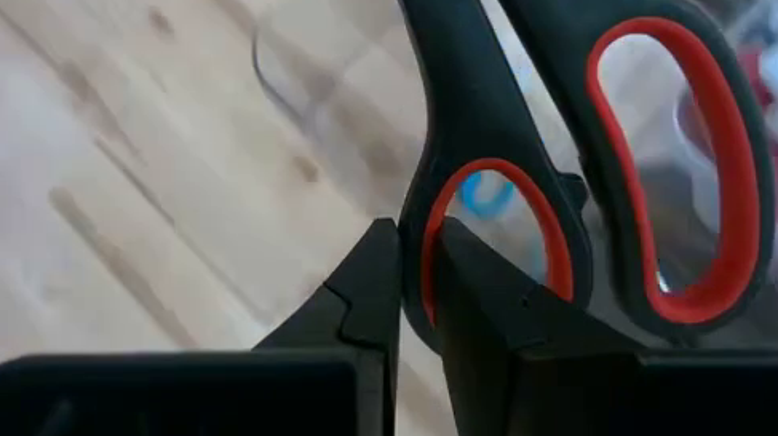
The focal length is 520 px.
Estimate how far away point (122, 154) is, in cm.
33.1
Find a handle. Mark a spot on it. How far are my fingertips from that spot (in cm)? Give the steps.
Where the fingertips would meet: at (428, 248), depth ≈ 10.9 cm
Handle: at (575, 10), depth ≈ 9.4 cm
Forward = object depth - fingertip depth = 9.4 - 10.9 = -1.5 cm
Right of the fingertips ≈ 2.6 cm
Down from the fingertips ≈ -4.6 cm
Straight-line distance = √(forward² + right² + down²) = √((-1.5)² + 2.6² + (-4.6)²) = 5.5 cm
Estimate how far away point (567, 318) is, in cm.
6.6
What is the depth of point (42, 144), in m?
0.33
